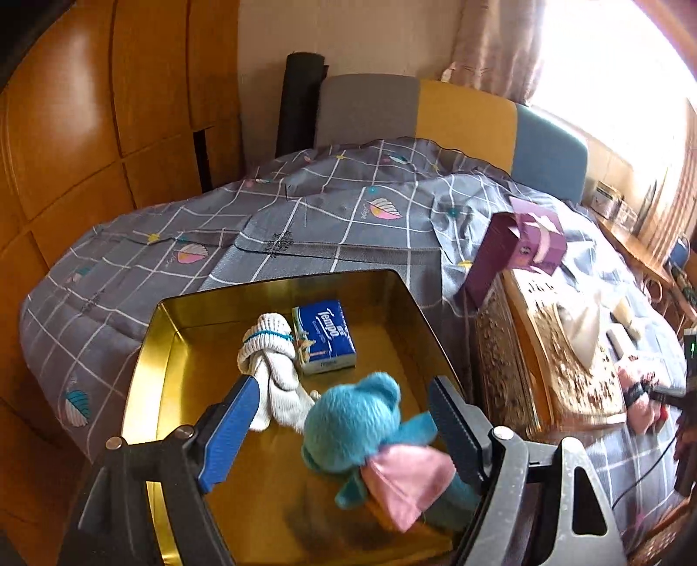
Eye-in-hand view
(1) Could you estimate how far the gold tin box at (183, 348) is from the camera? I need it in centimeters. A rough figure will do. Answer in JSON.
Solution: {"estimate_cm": 27}
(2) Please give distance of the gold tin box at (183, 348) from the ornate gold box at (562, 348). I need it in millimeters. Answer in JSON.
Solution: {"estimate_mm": 374}
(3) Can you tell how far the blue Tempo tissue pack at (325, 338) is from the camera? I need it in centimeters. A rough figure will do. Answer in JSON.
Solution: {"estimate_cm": 25}
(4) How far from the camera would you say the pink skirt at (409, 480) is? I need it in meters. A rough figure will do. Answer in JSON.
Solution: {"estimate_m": 0.15}
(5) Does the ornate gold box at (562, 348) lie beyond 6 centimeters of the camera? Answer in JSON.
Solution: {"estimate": true}
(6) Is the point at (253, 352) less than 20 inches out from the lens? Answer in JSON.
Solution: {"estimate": true}
